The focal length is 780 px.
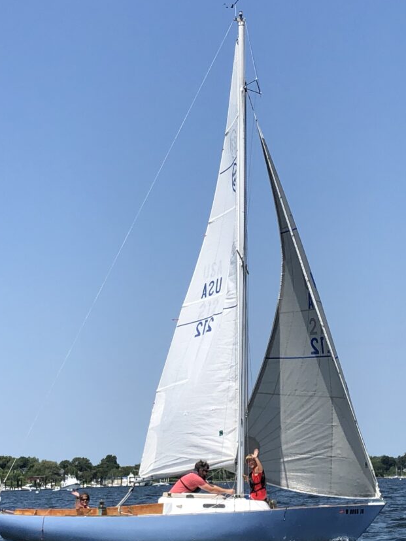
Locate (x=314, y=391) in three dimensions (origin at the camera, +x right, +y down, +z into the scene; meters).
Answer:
(2.60, 2.82, 18.13)

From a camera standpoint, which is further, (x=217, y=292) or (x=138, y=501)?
(x=138, y=501)

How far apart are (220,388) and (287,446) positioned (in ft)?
6.87

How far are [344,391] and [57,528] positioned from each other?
7.21 m

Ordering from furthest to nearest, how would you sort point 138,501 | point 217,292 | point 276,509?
1. point 138,501
2. point 217,292
3. point 276,509

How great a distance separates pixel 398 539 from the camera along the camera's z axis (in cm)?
2080

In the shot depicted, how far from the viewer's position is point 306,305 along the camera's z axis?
61.5ft

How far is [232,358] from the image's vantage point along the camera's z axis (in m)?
18.5

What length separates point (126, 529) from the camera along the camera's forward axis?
16.8 meters

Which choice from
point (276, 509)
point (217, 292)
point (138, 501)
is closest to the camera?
point (276, 509)

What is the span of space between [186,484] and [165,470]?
1.47 metres

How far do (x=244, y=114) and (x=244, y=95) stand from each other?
0.54 meters

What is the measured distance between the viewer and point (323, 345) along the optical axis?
18.3 meters

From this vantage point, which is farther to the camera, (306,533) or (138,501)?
(138,501)

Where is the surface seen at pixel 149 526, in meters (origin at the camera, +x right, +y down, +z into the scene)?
(-1.16, 5.53, 16.61)

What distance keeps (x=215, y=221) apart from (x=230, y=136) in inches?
87.8

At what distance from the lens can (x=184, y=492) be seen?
17.1m

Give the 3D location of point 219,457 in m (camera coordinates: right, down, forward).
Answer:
(0.38, 4.37, 18.01)

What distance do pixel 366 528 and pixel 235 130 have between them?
10.3 m

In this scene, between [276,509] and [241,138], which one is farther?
[241,138]

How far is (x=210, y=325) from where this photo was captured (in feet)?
62.5

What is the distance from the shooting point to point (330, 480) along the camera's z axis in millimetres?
17851

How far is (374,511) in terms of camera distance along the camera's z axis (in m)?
17.9
